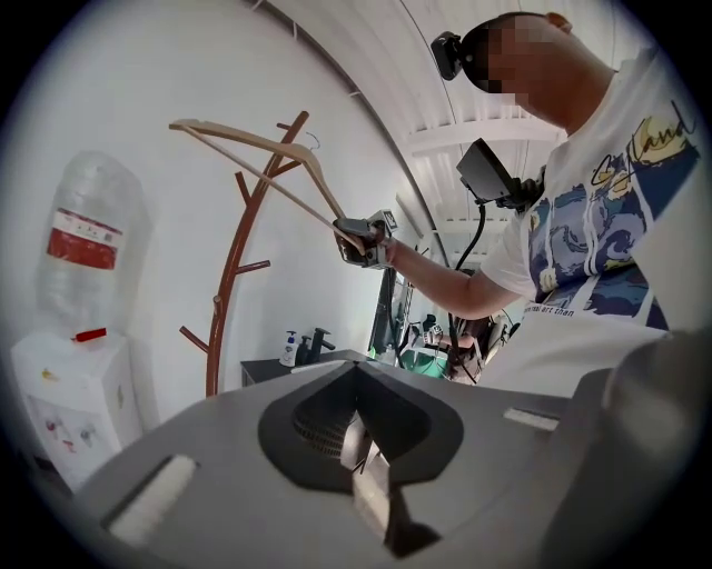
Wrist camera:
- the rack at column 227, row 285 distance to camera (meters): 0.345
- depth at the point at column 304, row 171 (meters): 0.769
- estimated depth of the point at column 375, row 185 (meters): 1.280
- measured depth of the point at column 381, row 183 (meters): 1.348
